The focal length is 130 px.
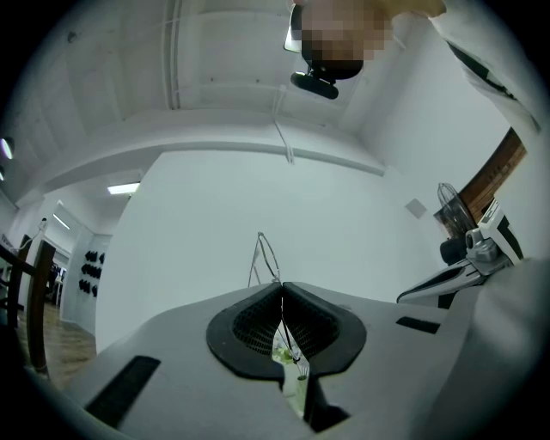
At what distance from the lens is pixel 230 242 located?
51.6 centimetres

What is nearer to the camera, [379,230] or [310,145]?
[379,230]

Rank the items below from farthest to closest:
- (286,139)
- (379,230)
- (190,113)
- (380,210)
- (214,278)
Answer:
(190,113) > (286,139) > (380,210) > (379,230) > (214,278)

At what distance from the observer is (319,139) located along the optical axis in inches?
49.44

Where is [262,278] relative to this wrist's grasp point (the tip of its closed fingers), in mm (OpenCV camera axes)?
(-64, 171, 353)

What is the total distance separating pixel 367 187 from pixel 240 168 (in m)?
1.079

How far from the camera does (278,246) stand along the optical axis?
550 millimetres

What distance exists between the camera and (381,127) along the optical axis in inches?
53.96

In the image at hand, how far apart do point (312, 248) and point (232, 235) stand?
360 mm

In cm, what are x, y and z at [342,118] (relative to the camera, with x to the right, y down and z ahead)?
(102.9, -160.8, 161.7)

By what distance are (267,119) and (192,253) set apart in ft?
5.504

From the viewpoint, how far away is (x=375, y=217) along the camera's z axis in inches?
31.82

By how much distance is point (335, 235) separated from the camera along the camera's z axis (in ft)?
2.127

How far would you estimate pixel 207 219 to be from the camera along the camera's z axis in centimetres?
55.1

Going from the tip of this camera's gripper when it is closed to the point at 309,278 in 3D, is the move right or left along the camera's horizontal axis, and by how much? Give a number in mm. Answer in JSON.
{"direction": "right", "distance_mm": 124}

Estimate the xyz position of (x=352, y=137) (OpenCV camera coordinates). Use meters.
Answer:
(1.253, -1.376, 1.768)

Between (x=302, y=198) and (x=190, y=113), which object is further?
(x=190, y=113)

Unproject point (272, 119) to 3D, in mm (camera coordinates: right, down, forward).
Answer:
(-57, -1281, 1408)

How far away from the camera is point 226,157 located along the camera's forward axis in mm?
840

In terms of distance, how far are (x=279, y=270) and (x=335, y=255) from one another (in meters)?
0.283

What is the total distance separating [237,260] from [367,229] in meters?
0.767

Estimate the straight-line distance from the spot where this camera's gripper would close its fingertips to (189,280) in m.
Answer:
0.470

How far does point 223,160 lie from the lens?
0.816m

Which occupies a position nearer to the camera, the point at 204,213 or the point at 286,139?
the point at 204,213

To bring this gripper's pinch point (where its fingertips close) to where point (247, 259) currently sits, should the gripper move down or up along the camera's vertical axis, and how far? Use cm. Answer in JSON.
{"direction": "down", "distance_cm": 10.6}

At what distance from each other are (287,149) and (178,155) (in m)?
0.859

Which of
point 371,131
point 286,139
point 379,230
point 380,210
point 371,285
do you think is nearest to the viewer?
point 371,285
